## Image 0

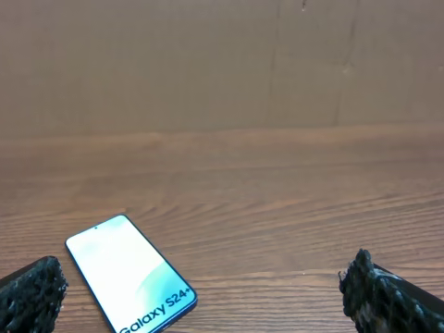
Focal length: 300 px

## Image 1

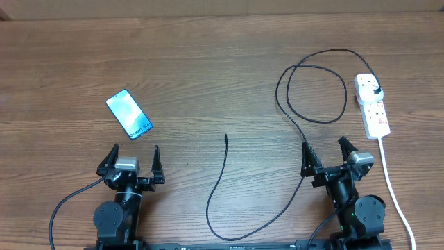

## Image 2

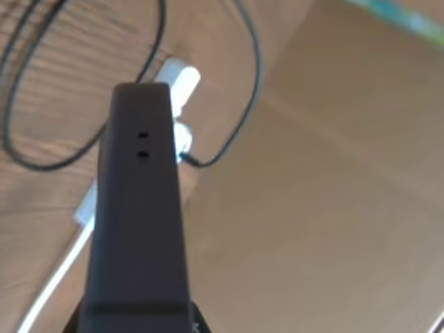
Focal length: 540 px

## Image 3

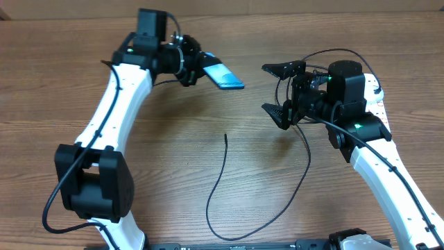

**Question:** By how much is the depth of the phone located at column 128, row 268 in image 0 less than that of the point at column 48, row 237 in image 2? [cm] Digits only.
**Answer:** 26.0

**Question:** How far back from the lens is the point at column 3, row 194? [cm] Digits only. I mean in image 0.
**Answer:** 41.8

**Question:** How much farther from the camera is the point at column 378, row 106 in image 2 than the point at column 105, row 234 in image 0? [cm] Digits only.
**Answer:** 56.2

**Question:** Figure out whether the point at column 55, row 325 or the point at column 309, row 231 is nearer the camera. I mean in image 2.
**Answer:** point at column 55, row 325

